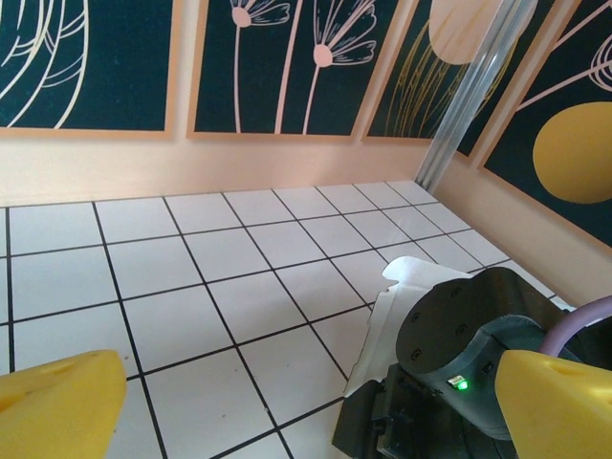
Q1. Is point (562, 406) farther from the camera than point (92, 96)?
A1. No

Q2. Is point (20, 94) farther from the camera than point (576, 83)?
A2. No

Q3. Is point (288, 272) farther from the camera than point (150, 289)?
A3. Yes

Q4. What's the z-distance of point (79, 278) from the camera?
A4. Approx. 436 mm

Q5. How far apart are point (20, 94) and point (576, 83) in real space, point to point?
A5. Approx. 854 mm

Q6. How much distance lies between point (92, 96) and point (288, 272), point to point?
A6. Approx. 339 mm

